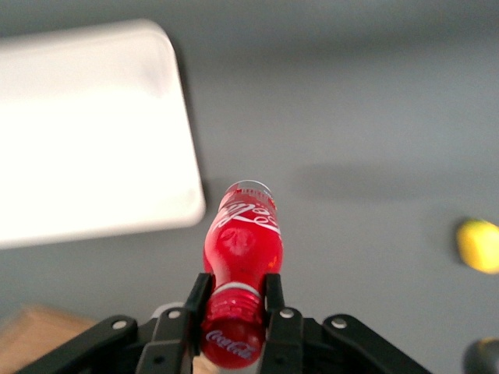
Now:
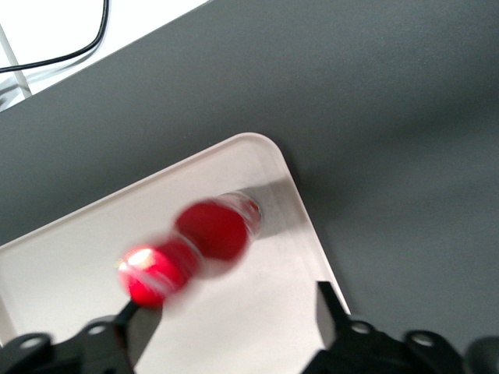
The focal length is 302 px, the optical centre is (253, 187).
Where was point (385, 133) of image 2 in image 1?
[251, 59]
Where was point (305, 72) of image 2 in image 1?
out of view
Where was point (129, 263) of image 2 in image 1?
moved
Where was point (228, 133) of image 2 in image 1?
[138, 23]
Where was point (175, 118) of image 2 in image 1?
out of view
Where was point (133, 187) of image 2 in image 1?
[53, 44]
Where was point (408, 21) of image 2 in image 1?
out of view
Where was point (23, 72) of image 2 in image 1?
out of view
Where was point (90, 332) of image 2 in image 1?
on the gripper
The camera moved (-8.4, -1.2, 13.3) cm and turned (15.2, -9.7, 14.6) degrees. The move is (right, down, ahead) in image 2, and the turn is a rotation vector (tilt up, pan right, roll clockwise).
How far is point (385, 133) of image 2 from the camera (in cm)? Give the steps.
Same point in image 1: (251, 59)
Lens distortion: small
With the camera's turn undone = (251, 59) rotated by (-15.2, 9.7, -14.6) degrees = (280, 143)
Shift in x = 280 - 385 = -105 px
Pixels from centre = 280 - 253 = 27 px
Depth = (focal length · move right - pixels from centre · move ahead) / shift = (302 · (-8.4) - 27 · 13.3) / (-105) = (-2536.8 - 359.1) / (-105) = -2895.9 / (-105) = 27.6 cm
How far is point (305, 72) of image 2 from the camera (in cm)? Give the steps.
Same point in image 1: out of view, so can't triangulate
Estimated depth ≈ 27.8 cm
